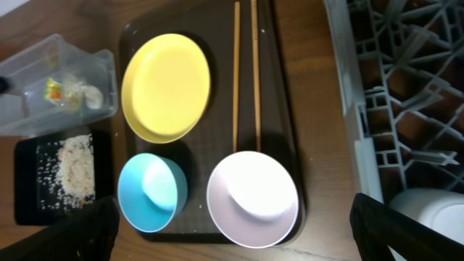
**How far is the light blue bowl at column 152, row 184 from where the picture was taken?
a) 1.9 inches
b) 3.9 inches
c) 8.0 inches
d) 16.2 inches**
d

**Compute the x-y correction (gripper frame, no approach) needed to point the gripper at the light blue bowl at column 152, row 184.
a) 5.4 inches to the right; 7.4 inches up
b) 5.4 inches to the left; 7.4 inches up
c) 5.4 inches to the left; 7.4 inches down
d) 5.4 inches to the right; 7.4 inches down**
c

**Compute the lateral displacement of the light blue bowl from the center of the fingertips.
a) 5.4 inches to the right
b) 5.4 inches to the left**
b

